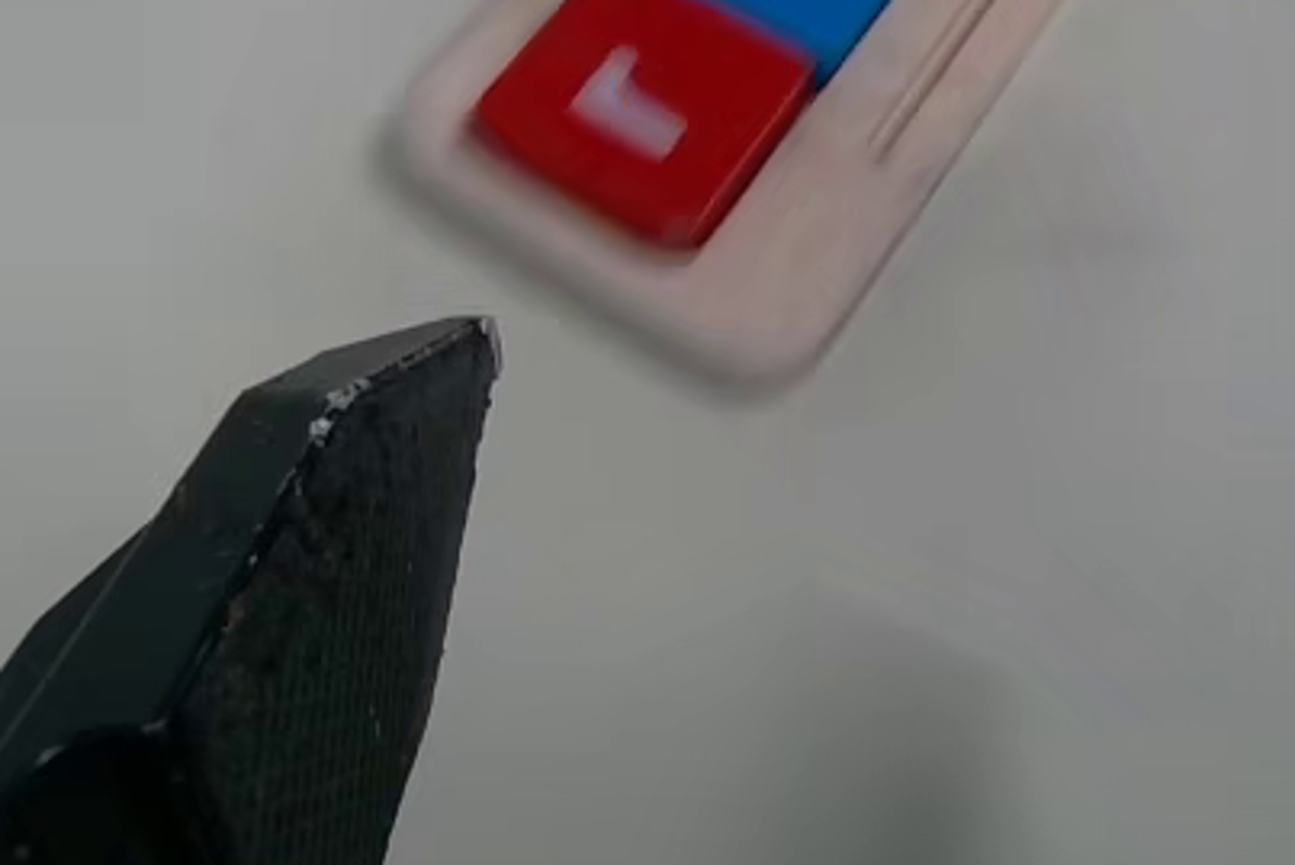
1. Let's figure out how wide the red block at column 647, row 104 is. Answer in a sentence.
My estimate is 3.1 centimeters.
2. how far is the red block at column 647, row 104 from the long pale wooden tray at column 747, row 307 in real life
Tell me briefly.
Around 2.7 centimeters, point to point.
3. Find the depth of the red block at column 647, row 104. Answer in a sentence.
I'd estimate 15.1 centimeters.
